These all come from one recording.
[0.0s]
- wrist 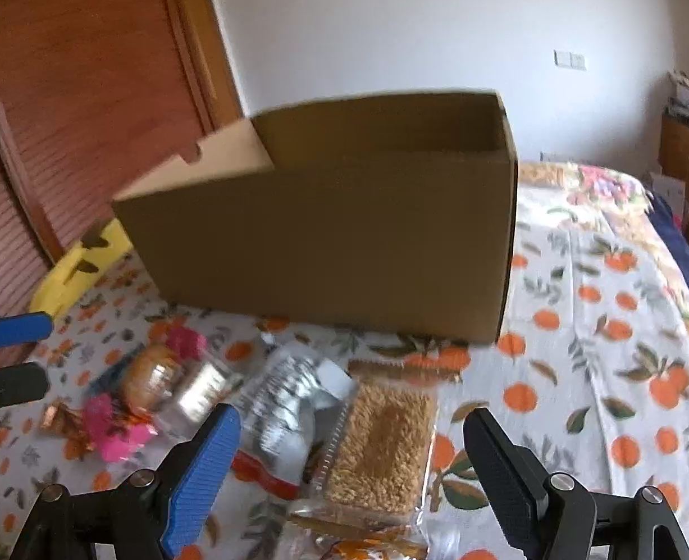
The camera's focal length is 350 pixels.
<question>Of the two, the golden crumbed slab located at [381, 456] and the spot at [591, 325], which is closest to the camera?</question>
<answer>The golden crumbed slab located at [381, 456]</answer>
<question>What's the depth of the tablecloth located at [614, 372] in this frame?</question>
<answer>163mm</answer>
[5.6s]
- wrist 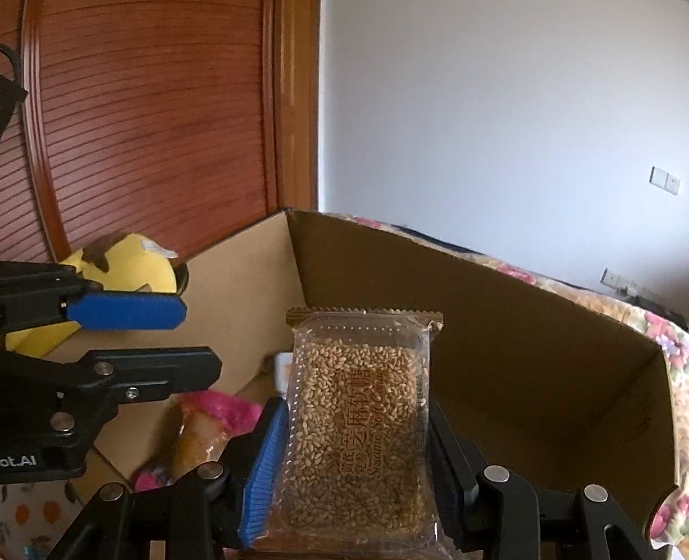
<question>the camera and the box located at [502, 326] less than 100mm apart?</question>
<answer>No</answer>
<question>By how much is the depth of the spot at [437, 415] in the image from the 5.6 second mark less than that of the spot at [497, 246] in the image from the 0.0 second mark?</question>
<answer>63mm</answer>
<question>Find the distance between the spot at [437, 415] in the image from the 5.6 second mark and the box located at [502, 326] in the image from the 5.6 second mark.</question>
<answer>149mm</answer>
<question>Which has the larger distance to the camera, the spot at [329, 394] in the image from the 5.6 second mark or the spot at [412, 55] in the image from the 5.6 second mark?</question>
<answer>The spot at [412, 55] in the image from the 5.6 second mark</answer>
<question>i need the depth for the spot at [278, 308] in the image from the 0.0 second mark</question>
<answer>256mm</answer>
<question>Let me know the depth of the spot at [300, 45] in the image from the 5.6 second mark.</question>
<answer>1605mm</answer>
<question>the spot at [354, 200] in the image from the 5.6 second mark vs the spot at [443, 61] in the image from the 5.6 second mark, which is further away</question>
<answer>The spot at [354, 200] in the image from the 5.6 second mark</answer>
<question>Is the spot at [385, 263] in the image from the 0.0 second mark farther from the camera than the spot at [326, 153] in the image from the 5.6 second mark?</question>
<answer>No</answer>
